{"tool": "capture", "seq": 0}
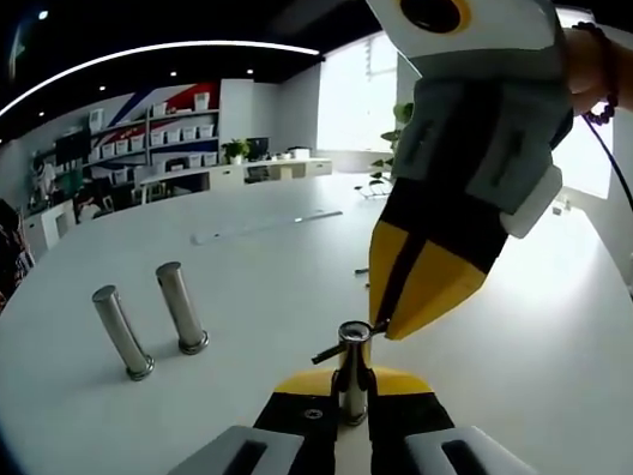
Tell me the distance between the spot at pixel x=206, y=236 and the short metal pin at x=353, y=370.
It comes to 36.9 cm.
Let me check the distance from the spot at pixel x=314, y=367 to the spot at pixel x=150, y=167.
Looks like 543.3 cm.
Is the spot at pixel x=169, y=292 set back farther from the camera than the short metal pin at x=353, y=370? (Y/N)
Y
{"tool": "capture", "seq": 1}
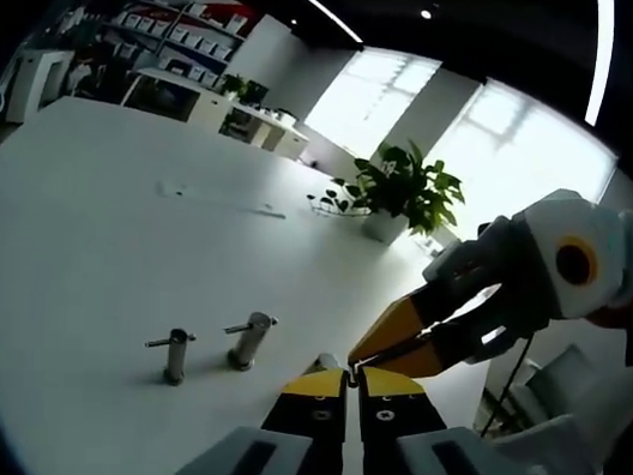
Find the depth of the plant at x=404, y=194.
Roughly 77.5 cm from the viewpoint.
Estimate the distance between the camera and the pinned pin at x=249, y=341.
I'd say 20.1 cm.
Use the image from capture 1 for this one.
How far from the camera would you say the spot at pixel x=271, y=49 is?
It's roughly 429.1 cm from the lens.
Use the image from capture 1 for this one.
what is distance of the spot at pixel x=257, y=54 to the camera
Approximately 421.6 cm.
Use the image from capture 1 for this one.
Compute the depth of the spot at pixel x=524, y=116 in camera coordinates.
Somewhere near 171.8 cm.
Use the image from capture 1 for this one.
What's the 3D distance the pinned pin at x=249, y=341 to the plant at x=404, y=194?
roughly 70.5 cm
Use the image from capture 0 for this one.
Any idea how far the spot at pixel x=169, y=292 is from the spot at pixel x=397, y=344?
~16.2 cm
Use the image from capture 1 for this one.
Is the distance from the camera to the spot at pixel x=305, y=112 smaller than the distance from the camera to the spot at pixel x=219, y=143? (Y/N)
N
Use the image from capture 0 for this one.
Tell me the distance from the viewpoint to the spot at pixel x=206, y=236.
The camera is 40.0 cm from the spot at pixel x=206, y=236.
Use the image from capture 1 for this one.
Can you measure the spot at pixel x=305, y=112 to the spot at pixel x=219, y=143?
It's about 395.1 cm.
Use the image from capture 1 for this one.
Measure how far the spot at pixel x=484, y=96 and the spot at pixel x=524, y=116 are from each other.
Best guess: 52.8 cm.
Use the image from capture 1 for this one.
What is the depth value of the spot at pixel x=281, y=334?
Around 28.6 cm.
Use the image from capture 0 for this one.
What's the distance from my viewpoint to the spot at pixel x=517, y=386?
About 10.6 cm.
